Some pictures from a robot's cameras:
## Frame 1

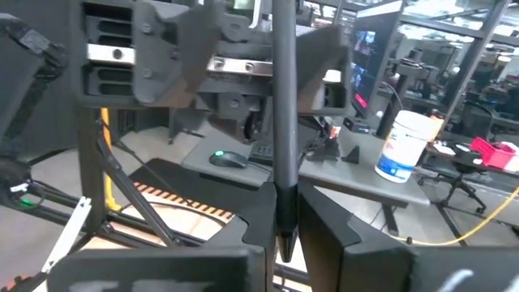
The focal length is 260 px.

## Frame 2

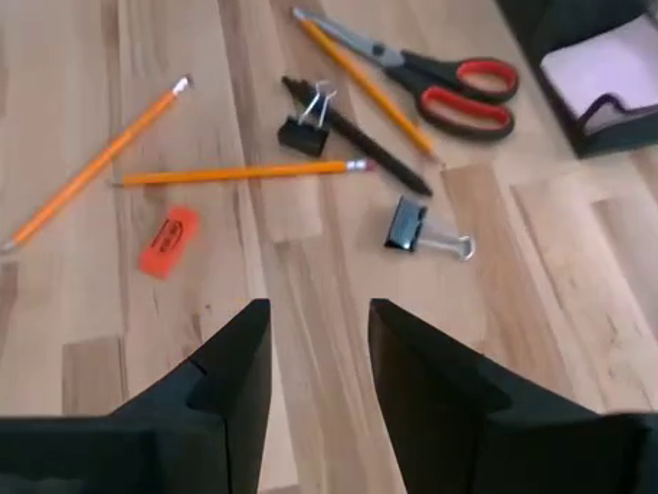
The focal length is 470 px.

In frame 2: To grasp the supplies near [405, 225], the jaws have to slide right.
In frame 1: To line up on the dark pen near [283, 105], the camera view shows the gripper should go up.
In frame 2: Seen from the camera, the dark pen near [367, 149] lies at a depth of 32.7 cm.
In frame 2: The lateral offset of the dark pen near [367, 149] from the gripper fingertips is 4.9 cm to the right.
